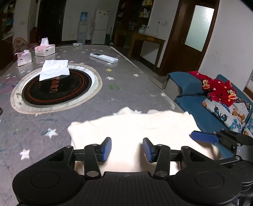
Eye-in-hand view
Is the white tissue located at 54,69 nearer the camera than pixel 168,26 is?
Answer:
Yes
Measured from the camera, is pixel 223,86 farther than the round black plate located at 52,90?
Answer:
Yes
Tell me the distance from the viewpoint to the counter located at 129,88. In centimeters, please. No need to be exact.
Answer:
I'd say 35 centimeters.
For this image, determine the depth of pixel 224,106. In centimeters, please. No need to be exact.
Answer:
About 93 centimeters from the camera.
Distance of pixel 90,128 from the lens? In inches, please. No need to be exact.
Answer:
7 inches, roughly.
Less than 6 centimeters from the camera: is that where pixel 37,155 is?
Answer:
No
